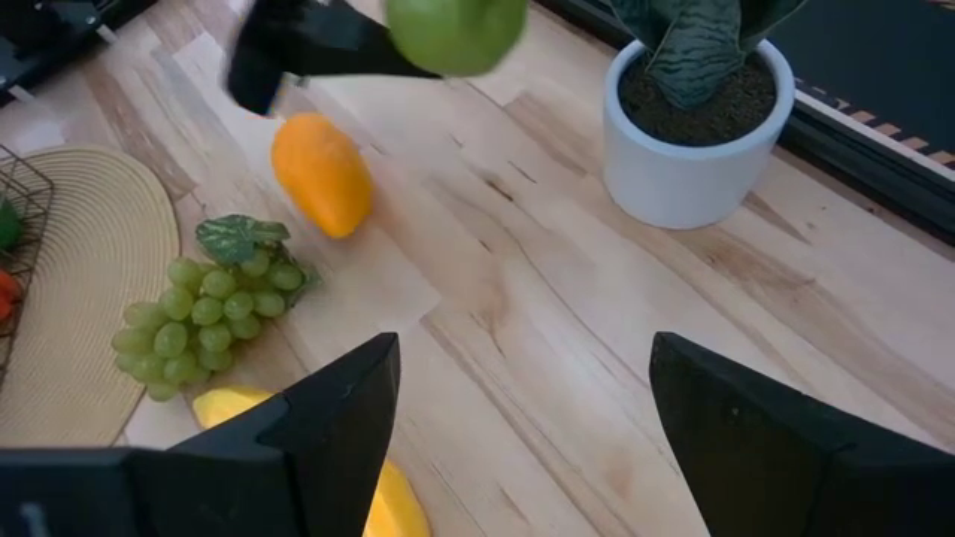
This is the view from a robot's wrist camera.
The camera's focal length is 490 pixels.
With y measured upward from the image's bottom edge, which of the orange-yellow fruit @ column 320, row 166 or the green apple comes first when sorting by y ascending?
the orange-yellow fruit
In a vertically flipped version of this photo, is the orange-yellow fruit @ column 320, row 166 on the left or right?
left
